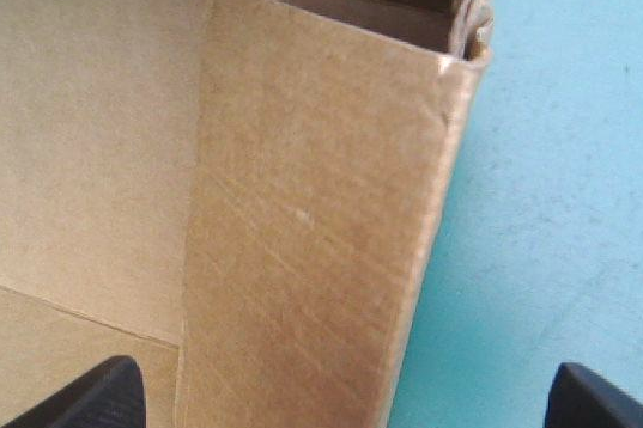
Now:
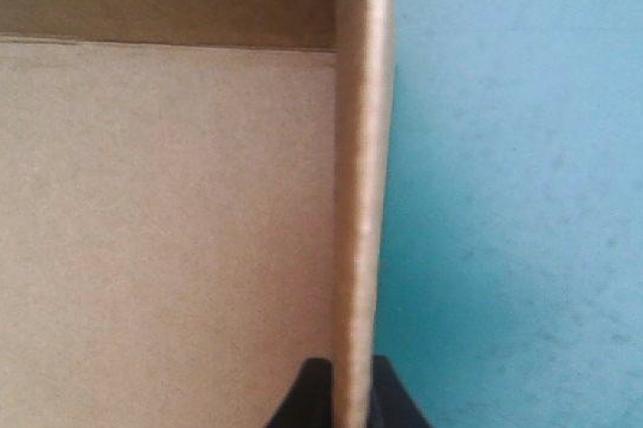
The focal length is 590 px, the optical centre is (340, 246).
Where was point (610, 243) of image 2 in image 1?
[588, 157]
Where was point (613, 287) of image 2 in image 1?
[590, 186]
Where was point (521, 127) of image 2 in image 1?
[530, 83]
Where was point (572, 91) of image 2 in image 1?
[563, 62]
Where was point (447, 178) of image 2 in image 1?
[481, 115]
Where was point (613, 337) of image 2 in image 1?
[590, 220]
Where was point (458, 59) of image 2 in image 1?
[490, 41]
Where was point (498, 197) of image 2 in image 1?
[515, 128]
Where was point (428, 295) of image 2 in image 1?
[466, 192]
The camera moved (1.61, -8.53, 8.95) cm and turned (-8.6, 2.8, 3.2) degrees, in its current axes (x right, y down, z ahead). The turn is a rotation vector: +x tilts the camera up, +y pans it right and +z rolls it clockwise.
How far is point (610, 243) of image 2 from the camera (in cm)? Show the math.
Same point in image 1: (588, 157)
Lens distortion: small
Without the rotation = (588, 157) rotated by (8.6, -2.8, -3.2) degrees = (555, 53)
Shift in y = 53 - 243 = -190 px
Pixels from centre = 53 - 246 = -193 px
Depth = (focal length * move down - pixels from centre * move ahead) / shift = (590 * (-8.53) - (-193) * 8.95) / (-190) = (-5032.7 - (-1727.35)) / (-190) = -3305.35 / (-190) = 17.4 cm
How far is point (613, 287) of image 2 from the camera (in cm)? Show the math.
Same point in image 1: (590, 186)
Lens distortion: small
Without the rotation = (590, 186) rotated by (8.6, -2.8, -3.2) degrees = (557, 83)
Shift in y = 83 - 287 = -204 px
Pixels from centre = 83 - 246 = -163 px
Depth = (focal length * move down - pixels from centre * move ahead) / shift = (590 * (-8.53) - (-163) * 8.95) / (-204) = (-5032.7 - (-1458.85)) / (-204) = -3573.85 / (-204) = 17.5 cm
